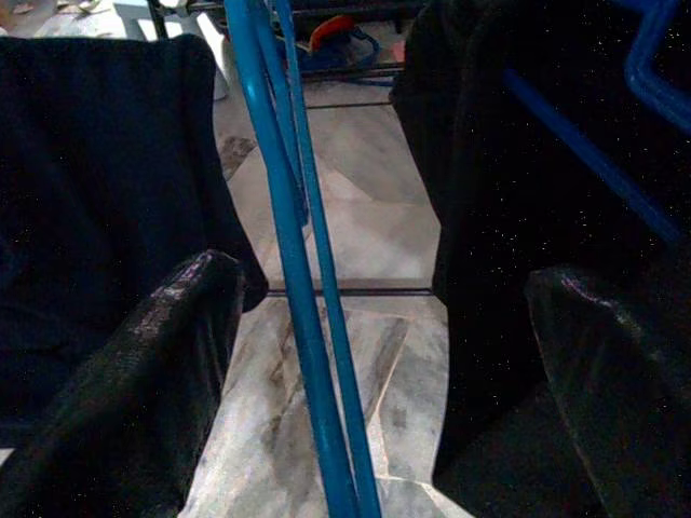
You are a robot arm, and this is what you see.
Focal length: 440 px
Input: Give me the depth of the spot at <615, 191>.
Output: approx. 180mm
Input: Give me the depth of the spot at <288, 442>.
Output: approx. 734mm
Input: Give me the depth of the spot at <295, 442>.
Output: approx. 733mm
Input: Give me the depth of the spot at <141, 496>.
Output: approx. 61mm
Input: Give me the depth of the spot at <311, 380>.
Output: approx. 79mm
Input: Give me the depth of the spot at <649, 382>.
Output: approx. 64mm
